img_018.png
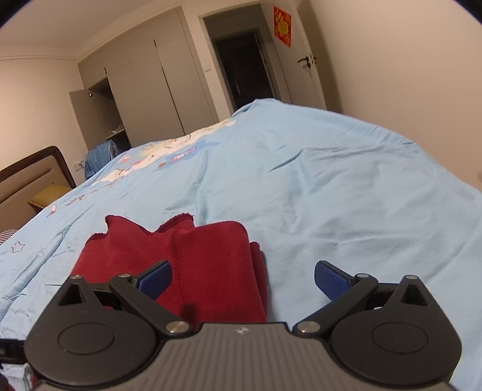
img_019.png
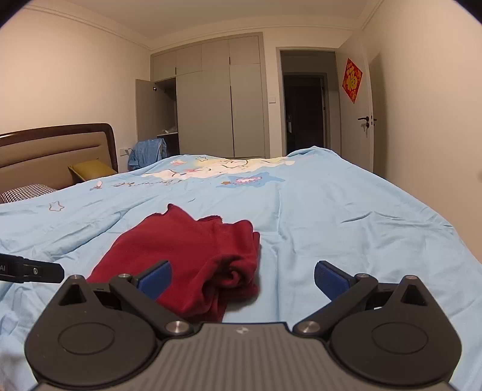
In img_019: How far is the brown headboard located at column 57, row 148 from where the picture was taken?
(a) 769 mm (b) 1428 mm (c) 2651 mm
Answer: (b) 1428 mm
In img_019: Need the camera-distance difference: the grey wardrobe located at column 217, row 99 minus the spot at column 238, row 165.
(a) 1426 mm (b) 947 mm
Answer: (a) 1426 mm
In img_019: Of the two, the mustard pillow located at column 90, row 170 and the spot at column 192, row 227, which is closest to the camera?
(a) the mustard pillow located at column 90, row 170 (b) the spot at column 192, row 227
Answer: (b) the spot at column 192, row 227
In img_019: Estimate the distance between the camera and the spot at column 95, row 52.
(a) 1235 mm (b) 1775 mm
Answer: (b) 1775 mm
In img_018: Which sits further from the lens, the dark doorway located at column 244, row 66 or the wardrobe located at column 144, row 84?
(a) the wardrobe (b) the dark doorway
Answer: (b) the dark doorway
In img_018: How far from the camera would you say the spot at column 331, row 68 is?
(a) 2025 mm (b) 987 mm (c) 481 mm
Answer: (a) 2025 mm
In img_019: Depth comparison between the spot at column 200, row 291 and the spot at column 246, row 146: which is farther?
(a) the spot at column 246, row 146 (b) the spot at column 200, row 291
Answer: (a) the spot at column 246, row 146
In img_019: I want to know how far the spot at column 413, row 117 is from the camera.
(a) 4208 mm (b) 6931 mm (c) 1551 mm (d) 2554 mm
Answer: (c) 1551 mm
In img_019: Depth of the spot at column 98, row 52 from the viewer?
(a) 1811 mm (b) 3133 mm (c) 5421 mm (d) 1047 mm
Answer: (a) 1811 mm
